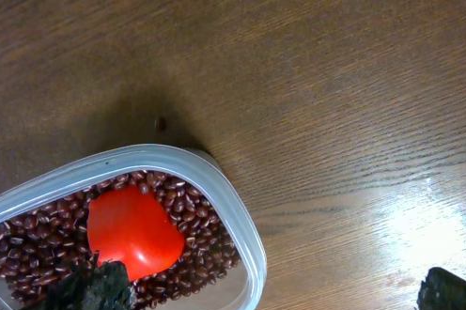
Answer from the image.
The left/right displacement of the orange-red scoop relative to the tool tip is 8 cm to the left.
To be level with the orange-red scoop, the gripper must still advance 7 cm.
